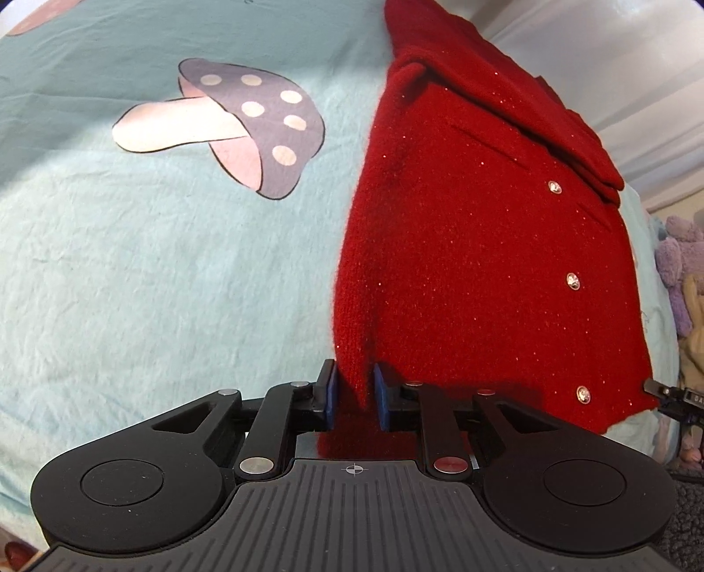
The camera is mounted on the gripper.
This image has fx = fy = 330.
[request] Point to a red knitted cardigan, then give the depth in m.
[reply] [476, 245], 0.21 m
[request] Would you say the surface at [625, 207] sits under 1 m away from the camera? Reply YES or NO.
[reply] YES
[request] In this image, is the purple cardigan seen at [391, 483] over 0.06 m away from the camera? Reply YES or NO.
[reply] This image doesn't seem to have a purple cardigan in it.
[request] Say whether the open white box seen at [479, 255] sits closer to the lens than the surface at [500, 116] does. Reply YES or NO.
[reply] I can't find the open white box in this picture.
